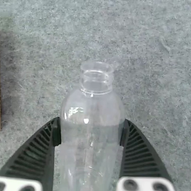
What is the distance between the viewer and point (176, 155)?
219 mm

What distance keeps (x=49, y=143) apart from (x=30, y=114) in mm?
141

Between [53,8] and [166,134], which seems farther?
[53,8]

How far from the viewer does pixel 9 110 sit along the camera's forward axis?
23.6 cm

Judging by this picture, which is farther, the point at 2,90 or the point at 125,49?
the point at 125,49

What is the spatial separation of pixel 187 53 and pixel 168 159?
15.9 centimetres

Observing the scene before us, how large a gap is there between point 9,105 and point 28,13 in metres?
0.164

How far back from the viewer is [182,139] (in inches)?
8.92

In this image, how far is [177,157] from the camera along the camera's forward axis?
0.219 meters

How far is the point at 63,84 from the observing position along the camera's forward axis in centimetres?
25.2

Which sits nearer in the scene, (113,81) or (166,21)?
(113,81)

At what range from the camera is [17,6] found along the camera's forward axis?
30.6cm

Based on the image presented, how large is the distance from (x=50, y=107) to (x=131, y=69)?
12.7 cm

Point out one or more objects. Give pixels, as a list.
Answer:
- clear open-necked bottle [90,115]

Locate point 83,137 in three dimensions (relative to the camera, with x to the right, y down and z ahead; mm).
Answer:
(-9, 33, 141)

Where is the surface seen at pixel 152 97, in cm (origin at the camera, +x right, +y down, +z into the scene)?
(7.8, 0.2, 24.7)

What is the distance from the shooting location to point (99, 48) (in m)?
0.276

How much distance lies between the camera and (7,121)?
0.757 ft
